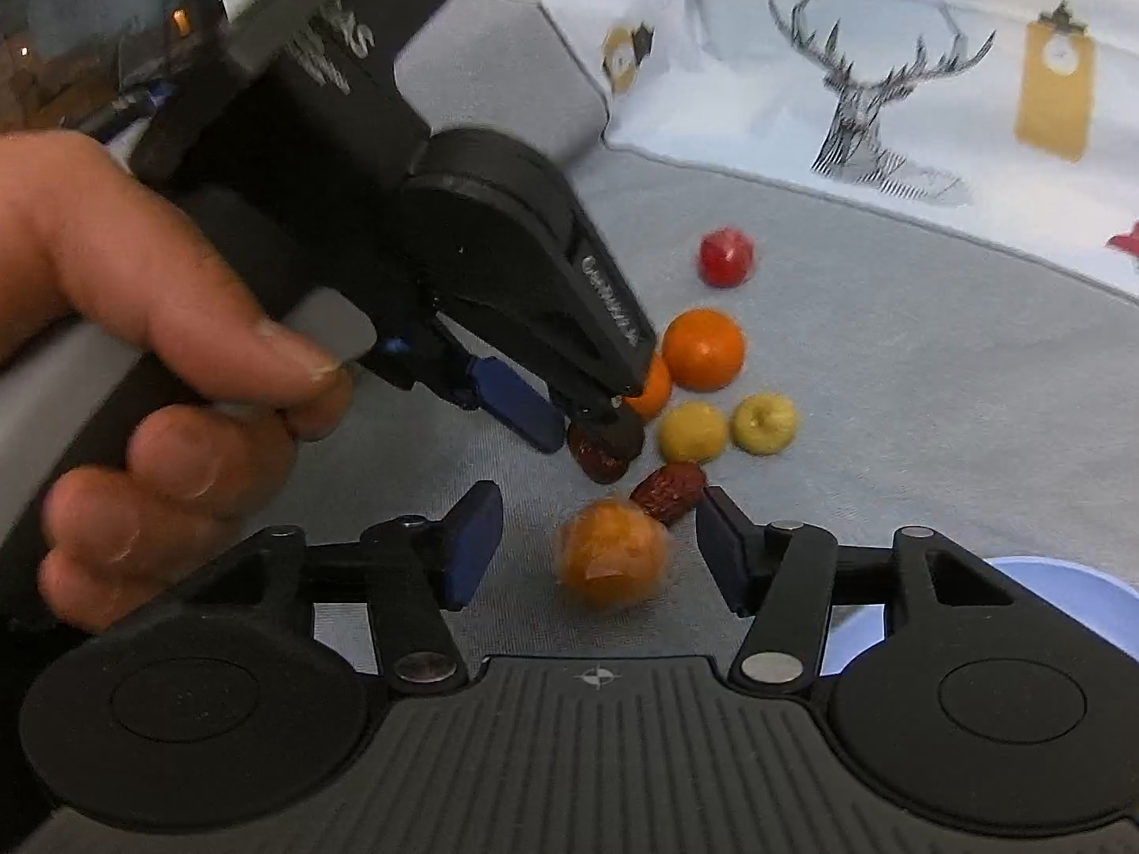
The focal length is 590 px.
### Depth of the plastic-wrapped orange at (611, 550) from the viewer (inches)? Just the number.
7.4

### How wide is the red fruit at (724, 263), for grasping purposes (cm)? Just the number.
3.0

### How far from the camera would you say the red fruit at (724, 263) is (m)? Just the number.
0.311

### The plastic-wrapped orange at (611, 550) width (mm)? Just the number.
38

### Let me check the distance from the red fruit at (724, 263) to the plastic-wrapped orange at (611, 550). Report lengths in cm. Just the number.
18.1

